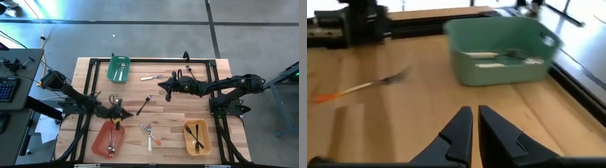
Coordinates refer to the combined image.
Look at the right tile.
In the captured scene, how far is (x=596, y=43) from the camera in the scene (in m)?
2.496

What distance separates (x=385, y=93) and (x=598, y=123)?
1.180 ft

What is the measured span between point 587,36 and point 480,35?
2.646 metres

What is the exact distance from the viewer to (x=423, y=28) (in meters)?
0.584

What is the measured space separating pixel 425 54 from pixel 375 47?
0.405 feet

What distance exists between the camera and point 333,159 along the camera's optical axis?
292 millimetres

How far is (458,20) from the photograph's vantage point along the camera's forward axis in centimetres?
45.8

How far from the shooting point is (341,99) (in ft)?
1.245

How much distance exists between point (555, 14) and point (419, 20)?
3010mm

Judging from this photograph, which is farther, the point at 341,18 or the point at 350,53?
the point at 350,53

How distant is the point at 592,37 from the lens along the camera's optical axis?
2.616m

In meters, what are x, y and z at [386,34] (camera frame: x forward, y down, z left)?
(0.527, -0.118, 0.167)

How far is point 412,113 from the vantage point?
1.190 ft

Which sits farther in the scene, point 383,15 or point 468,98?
point 383,15

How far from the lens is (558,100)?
0.404 meters

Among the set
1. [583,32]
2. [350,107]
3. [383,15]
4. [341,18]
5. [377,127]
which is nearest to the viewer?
[341,18]

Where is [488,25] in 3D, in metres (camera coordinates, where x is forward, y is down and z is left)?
(0.482, -0.127, -0.069)
